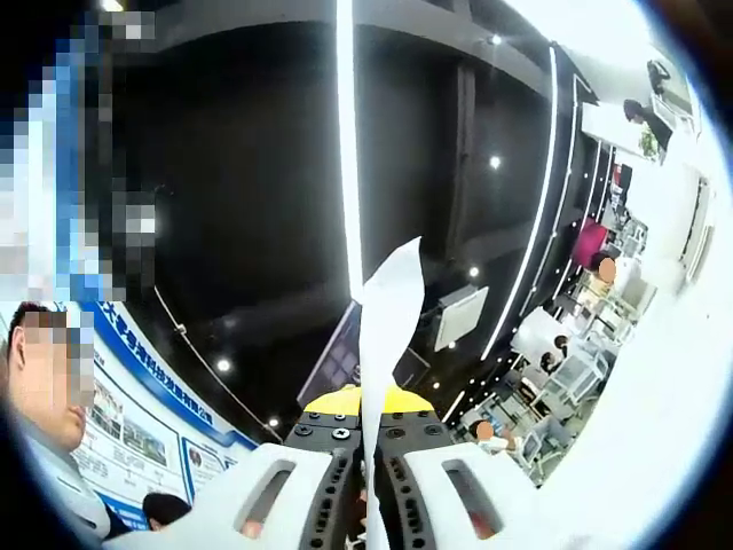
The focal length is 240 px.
For this image, determine the depth of the spot at pixel (272, 378). In m, please. Round it. Leave out the unit. 2.6
For this image, determine the depth of the spot at pixel (283, 311). In m, please. Round it. Leave out the unit. 2.3
For this image, determine the depth of the spot at pixel (457, 264). In m, please. Round it. Leave out the unit. 3.0
For this image, determine the depth of the spot at pixel (198, 233). In m, please. Round it. Leave out the unit. 1.6
For this image, determine the depth of the spot at pixel (258, 151). In m, please. Round it. Leave out the unit. 1.5
For this image, determine the depth of the spot at pixel (431, 189). In m, please. Round it. Leave out the unit. 2.3
The spot at pixel (431, 189) to the spot at pixel (272, 378), how far, in m? Round it. Leave out the unit. 2.8
Distance of the spot at pixel (266, 163) from the lens, in m? Round it. Leave out the unit. 1.6
